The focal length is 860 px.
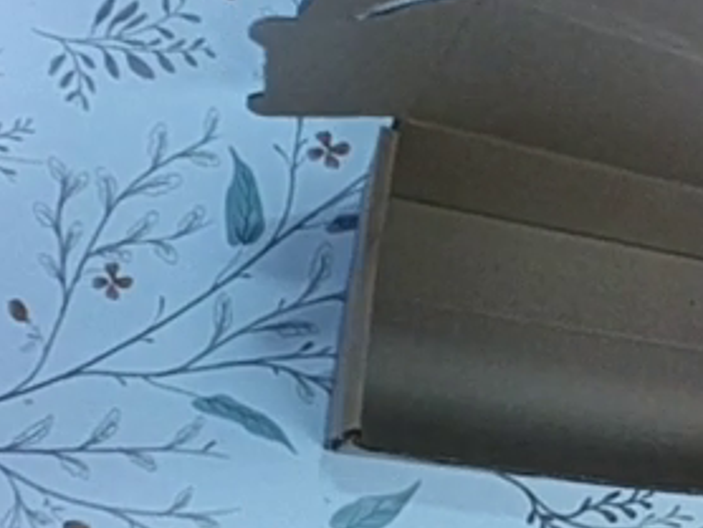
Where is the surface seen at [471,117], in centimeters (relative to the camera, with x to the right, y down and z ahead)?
(3.3, -4.1, 23.7)

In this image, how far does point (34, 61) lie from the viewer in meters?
0.294

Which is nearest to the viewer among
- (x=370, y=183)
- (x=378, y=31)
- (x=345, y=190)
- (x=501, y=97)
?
(x=378, y=31)

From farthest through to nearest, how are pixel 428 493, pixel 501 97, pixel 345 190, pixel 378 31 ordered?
pixel 345 190
pixel 428 493
pixel 501 97
pixel 378 31

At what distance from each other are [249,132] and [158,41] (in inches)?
1.97

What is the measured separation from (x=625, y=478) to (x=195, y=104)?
0.198m

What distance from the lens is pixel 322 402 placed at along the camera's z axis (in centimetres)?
27.5

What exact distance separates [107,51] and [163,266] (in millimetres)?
84

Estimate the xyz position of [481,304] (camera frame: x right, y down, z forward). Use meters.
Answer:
(0.044, 0.014, 0.290)

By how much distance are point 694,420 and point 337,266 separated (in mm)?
138

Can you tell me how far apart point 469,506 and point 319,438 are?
0.174 feet

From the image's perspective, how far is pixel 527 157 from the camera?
0.847ft

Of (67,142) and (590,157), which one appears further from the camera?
(67,142)

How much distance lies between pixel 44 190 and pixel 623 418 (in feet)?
0.699

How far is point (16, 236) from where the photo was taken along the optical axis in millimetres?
276

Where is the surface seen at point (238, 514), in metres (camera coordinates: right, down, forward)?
(-0.036, 0.078, 0.261)

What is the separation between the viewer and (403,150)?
0.875 feet

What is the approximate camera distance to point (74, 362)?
10.53 inches

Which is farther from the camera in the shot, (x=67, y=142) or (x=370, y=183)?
(x=67, y=142)

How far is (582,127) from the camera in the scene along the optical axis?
22.8 cm

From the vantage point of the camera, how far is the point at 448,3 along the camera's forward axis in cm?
17.1

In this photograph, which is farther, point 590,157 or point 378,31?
point 590,157

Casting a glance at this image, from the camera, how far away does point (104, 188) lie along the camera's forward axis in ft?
0.936
